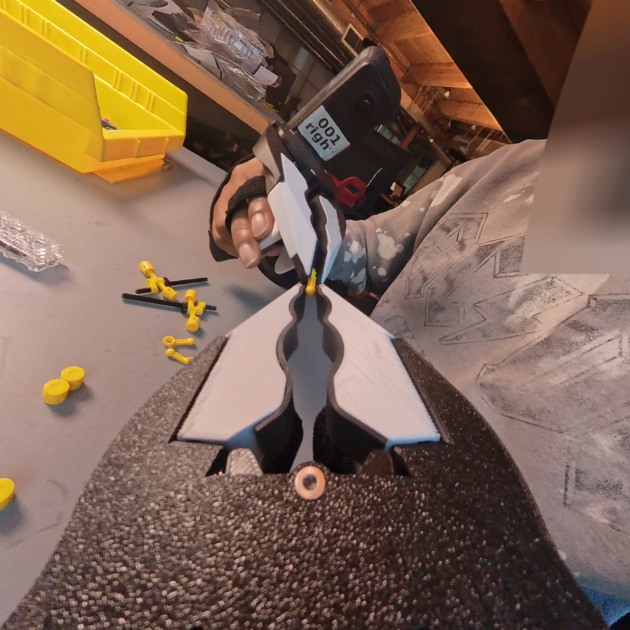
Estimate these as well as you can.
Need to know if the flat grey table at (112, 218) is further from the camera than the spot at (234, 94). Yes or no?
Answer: No.
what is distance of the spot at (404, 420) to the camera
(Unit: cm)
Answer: Approx. 6.8cm.
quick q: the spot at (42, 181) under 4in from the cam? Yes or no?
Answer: No.
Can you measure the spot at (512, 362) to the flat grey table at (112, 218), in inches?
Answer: Approx. 15.7in.
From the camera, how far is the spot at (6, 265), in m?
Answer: Approx. 0.178m.
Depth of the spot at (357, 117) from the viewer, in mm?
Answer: Approx. 212mm.
